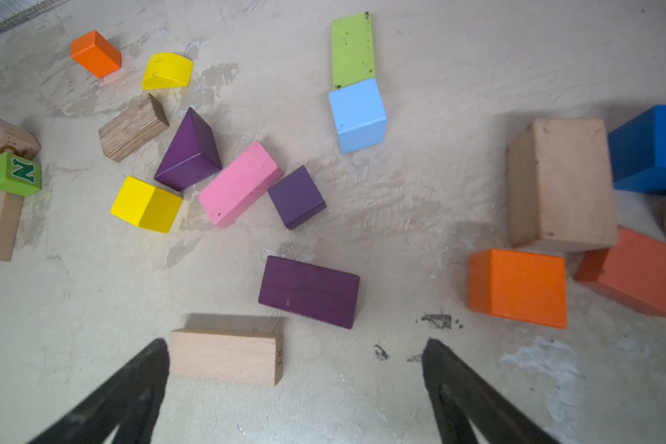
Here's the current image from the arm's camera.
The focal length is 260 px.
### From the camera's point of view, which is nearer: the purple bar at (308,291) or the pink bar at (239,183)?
the purple bar

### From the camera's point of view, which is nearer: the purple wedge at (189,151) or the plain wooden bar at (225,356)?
the plain wooden bar

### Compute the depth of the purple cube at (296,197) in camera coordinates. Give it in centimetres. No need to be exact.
~18 centimetres

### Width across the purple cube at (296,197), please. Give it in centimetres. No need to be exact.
~3 centimetres

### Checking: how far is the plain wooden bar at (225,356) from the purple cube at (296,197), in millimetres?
~105 millimetres

